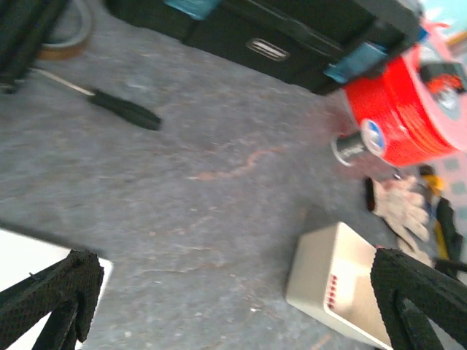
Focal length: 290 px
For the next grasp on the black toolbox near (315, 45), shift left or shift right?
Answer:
right
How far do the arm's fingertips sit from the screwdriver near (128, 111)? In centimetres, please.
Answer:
26.1 cm
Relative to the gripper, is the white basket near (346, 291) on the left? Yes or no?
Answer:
no
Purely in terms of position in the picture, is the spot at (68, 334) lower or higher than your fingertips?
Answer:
lower
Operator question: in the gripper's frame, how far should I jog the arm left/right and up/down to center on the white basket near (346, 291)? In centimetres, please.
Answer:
15.8 cm to the right, then 26.2 cm down
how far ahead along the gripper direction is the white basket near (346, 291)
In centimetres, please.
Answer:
23.7 cm
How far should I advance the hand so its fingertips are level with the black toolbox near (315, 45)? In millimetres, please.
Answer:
355 mm
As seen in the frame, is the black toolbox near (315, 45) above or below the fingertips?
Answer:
above
